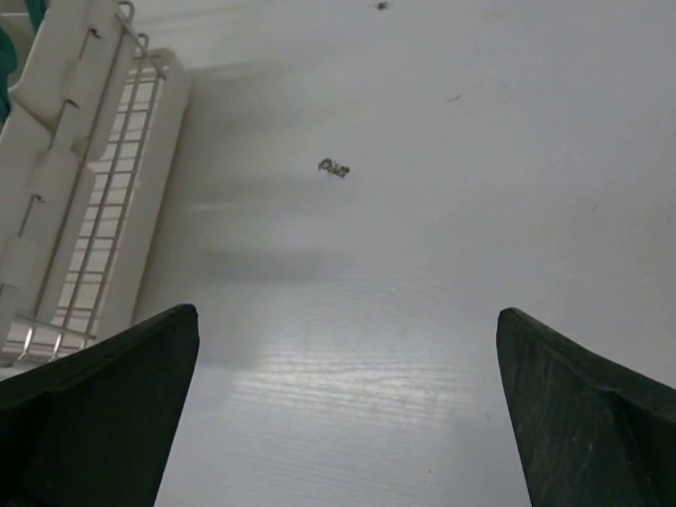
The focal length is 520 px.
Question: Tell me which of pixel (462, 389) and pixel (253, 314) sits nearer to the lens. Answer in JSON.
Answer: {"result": "pixel (462, 389)"}

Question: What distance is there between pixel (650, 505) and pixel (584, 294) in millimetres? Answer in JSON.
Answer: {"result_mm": 297}

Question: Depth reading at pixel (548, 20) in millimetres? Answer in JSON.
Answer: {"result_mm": 414}

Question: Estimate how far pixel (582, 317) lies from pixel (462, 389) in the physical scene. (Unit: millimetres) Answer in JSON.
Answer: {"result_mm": 93}

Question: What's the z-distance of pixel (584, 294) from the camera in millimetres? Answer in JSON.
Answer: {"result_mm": 338}

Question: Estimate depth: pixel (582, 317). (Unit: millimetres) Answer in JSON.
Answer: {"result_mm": 333}

